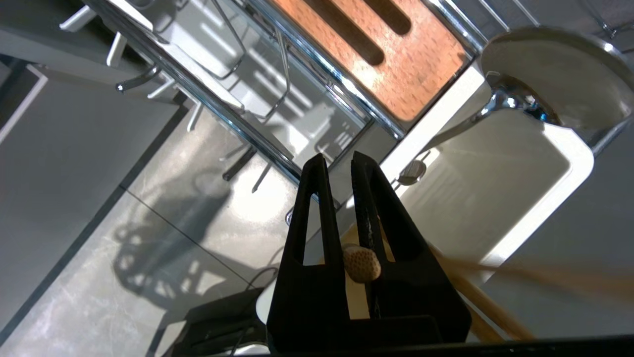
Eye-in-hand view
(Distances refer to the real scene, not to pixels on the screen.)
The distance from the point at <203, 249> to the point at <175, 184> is 168 mm.
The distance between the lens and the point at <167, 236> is 772 mm.
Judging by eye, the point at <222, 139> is 718 mm from the camera.
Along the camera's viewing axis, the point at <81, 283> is 790 mm out.
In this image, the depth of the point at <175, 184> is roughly 736 mm.
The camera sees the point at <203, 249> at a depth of 775 mm.
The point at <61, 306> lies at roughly 799 mm from the camera.
